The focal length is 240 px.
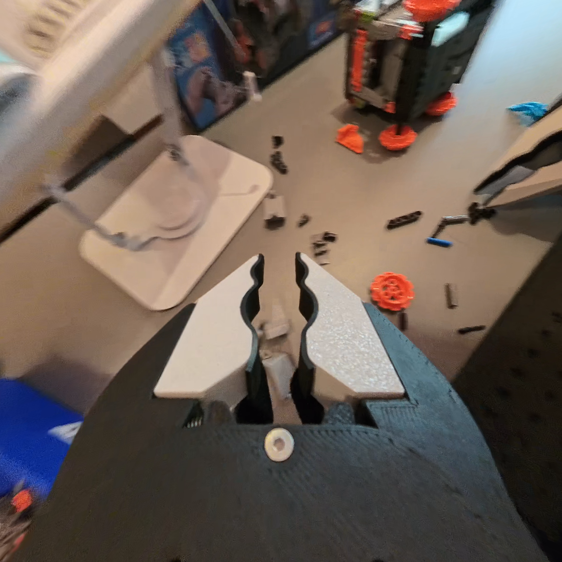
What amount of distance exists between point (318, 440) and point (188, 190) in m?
0.316

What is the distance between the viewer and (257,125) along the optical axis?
1.121 feet

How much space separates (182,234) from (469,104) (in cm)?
41.5

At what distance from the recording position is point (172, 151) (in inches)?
11.81

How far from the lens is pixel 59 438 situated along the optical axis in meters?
0.179

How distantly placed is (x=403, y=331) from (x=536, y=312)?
112 millimetres

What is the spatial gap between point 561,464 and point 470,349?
8.9 cm

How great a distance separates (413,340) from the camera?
22.8cm

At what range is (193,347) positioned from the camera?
75mm

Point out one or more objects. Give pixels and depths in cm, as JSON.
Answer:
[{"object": "orange toothed wheel", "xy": [392, 291], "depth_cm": 23.8}, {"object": "grey table", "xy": [334, 170], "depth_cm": 30.4}, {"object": "black-and-orange brick model", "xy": [404, 61], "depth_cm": 23.7}]

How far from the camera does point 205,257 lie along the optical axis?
0.908 ft

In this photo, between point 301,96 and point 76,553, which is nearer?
point 76,553

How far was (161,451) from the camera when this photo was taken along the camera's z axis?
4.8cm

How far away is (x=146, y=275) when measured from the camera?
0.276 m

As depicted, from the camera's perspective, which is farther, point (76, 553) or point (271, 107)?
point (271, 107)

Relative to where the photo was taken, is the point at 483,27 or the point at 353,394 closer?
the point at 353,394

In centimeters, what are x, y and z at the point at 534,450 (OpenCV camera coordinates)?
(18.9, 12.7, 17.6)

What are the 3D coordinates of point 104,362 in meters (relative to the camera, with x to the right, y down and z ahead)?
(-0.189, 0.087, 0.252)
